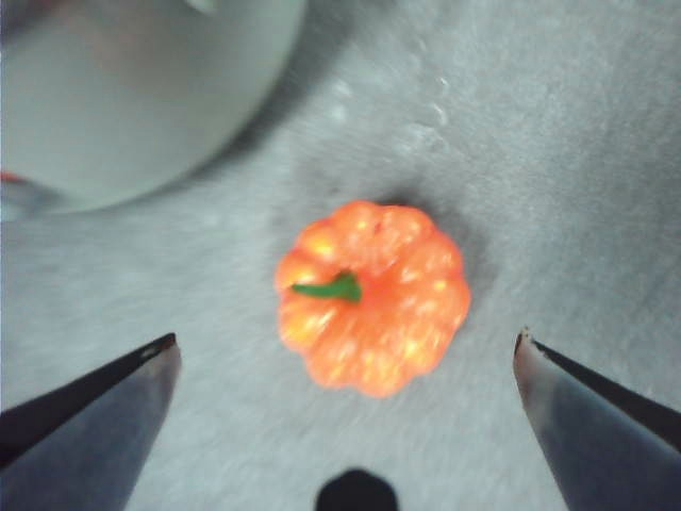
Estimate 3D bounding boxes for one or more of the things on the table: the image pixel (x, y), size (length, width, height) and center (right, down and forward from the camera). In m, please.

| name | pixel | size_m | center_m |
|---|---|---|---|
| orange toy pumpkin | [374, 297] | [0.077, 0.074, 0.067] | [0.014, 0.017, 0.208] |

